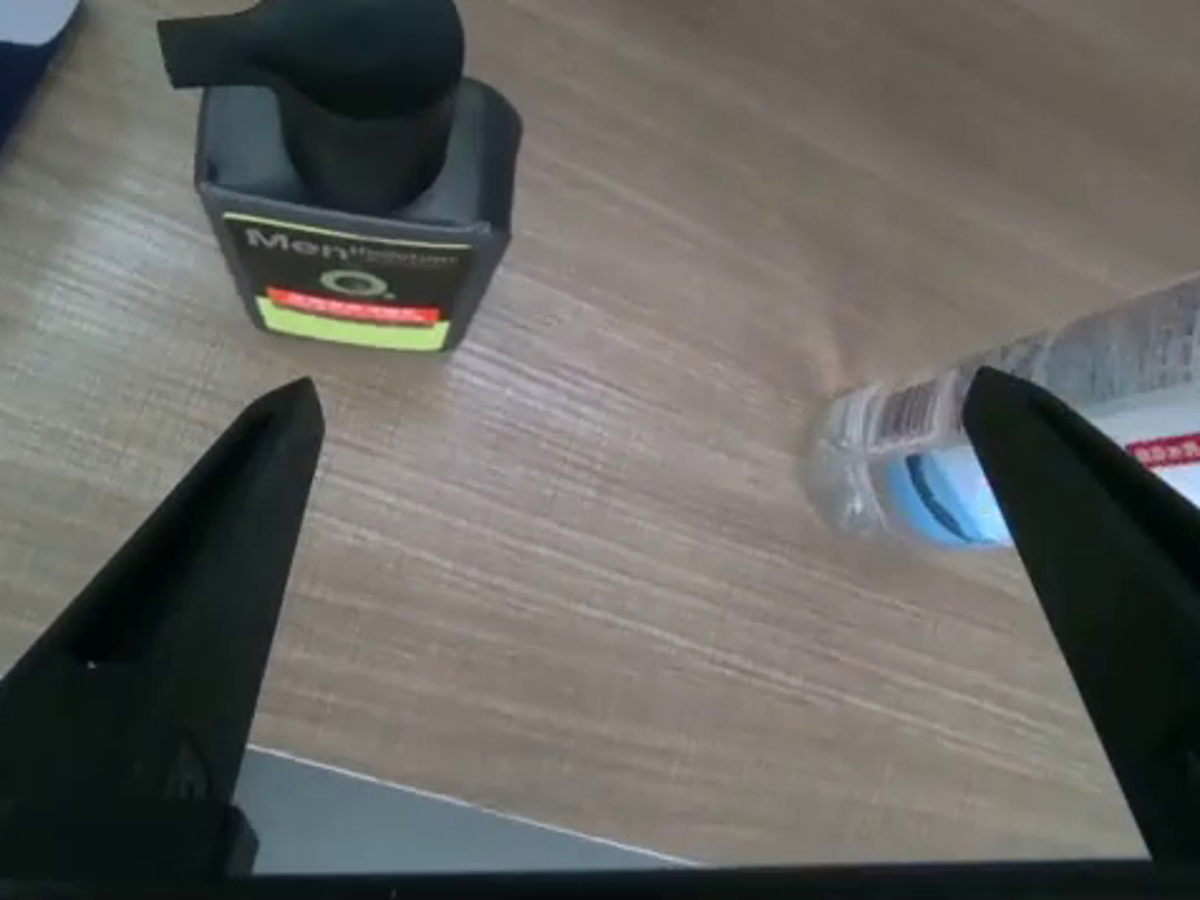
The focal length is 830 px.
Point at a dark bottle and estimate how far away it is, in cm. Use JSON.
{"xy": [356, 142], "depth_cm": 13.9}
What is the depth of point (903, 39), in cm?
33.0
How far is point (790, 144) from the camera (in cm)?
31.0
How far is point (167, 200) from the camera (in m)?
0.249
